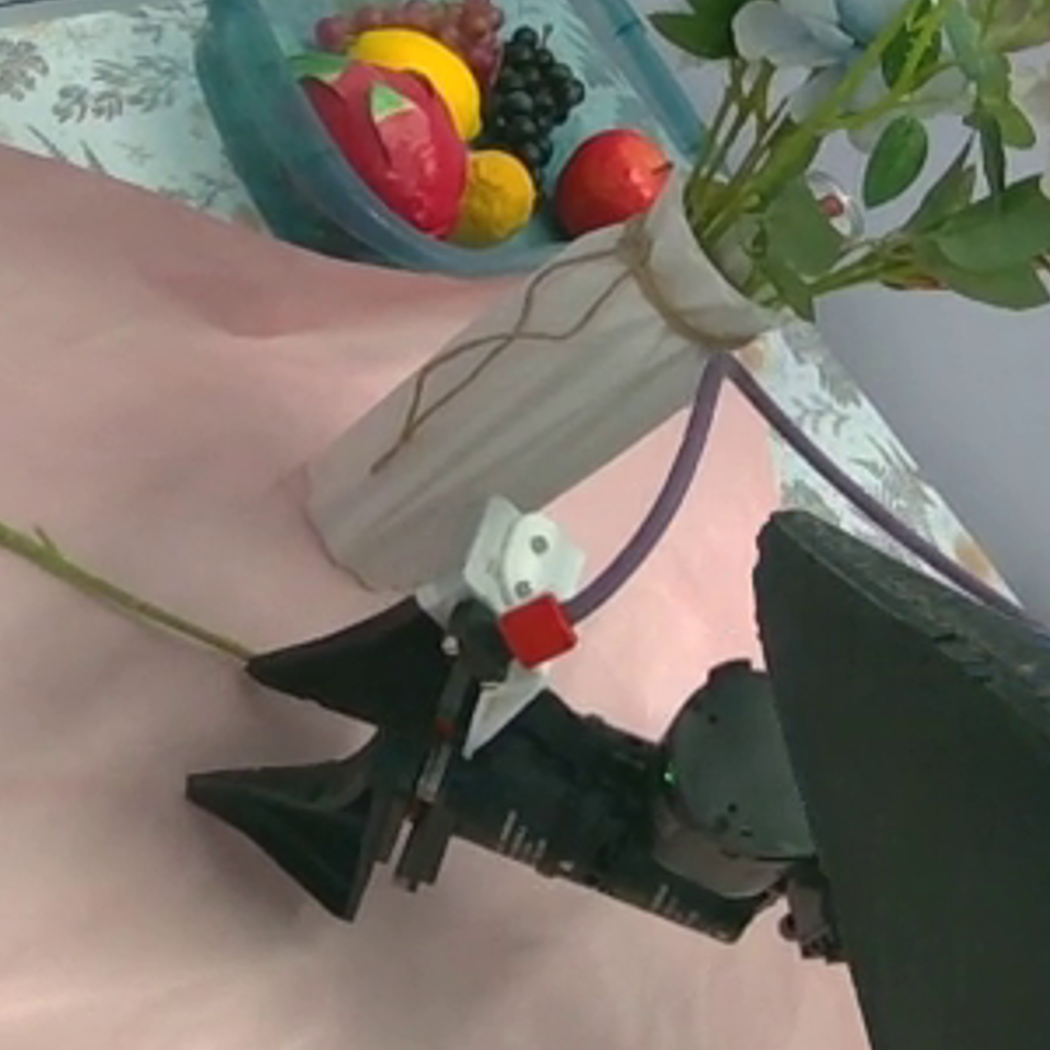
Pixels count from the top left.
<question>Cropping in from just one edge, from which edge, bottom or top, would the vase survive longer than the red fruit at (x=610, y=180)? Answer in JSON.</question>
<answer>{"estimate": "top"}</answer>
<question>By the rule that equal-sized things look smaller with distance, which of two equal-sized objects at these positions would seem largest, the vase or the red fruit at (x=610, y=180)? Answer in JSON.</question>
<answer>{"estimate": "the vase"}</answer>
